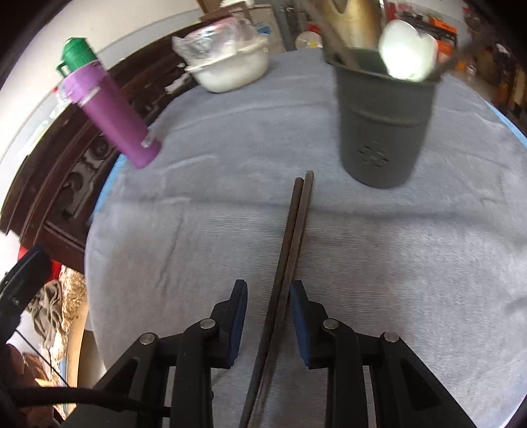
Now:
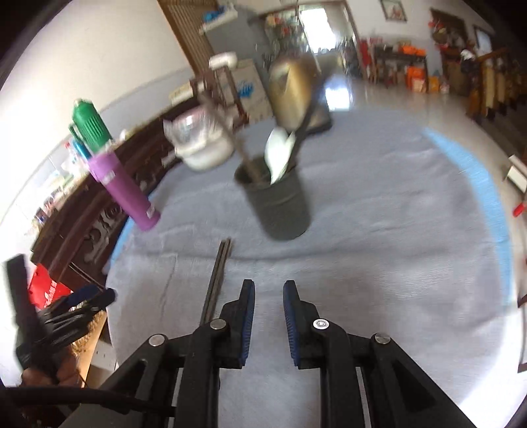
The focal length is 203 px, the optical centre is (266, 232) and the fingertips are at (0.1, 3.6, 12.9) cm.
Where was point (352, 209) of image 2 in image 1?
[454, 163]
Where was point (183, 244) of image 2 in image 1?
[196, 182]
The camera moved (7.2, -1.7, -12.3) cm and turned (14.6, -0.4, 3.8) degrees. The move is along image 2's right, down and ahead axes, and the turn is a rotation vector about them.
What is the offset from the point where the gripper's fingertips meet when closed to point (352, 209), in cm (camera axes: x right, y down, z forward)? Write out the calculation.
In image 1: (454, 163)
Lens distortion: too large to triangulate
Depth ≈ 27.3 cm
Right of the camera ≈ 12.5 cm
Down from the camera ≈ -3.3 cm
From the fingertips = (right, down, depth) - fingertips = (12.5, -3.3, 27.3) - (0.1, 3.6, 12.9) = (12.4, -6.9, 14.4) cm
Between the fingers? no
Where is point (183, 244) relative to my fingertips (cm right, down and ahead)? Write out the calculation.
In image 1: (196, 182)
Lens distortion: too large to triangulate
Depth ≈ 34.7 cm
Right of the camera ≈ -15.0 cm
Down from the camera ≈ 2.2 cm
From the fingertips = (right, down, depth) - fingertips = (-15.0, 2.2, 34.7) - (0.1, 3.6, 12.9) = (-15.1, -1.4, 21.8) cm
Between the fingers? no
